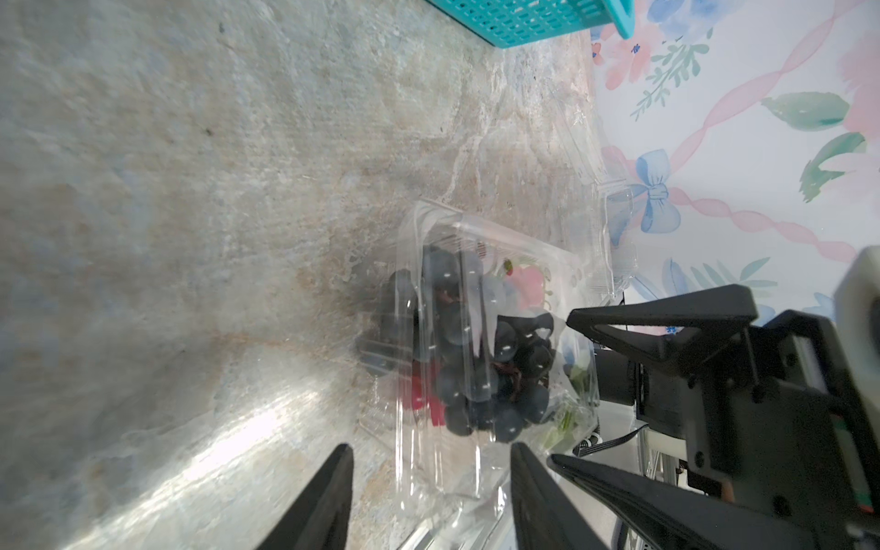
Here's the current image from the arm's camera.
The distance from the fingertips to the teal basket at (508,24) is 291 millimeters.
The distance separating the container at (475,358) from the fingertips is 44 millimeters.
